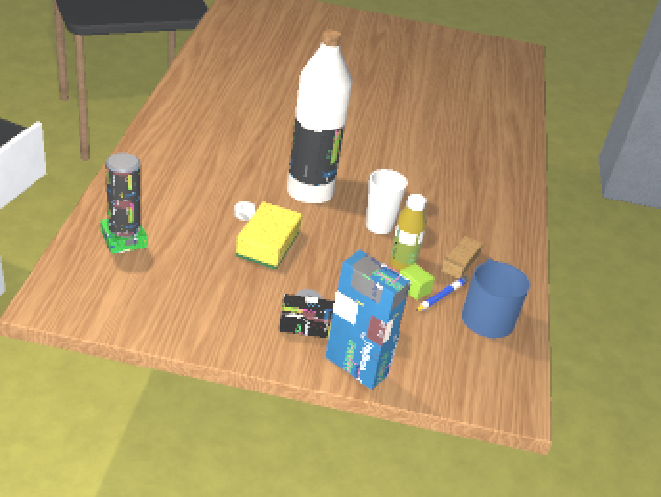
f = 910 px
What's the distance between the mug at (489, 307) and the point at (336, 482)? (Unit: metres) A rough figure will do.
0.8
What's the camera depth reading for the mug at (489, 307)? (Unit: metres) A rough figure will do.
1.4
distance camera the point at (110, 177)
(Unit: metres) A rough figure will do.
1.4
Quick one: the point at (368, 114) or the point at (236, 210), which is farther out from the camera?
point at (368, 114)
